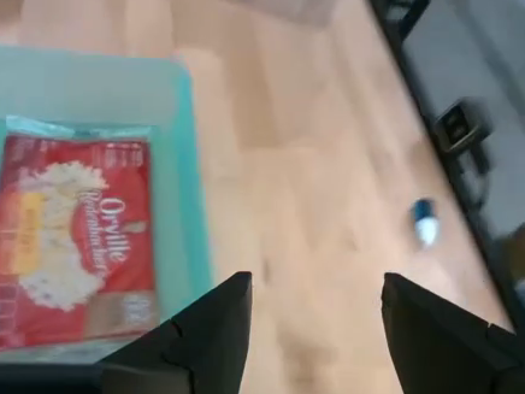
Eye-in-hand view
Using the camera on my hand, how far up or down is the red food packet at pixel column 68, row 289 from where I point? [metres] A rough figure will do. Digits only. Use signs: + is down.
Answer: +0.07
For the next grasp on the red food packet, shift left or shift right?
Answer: left
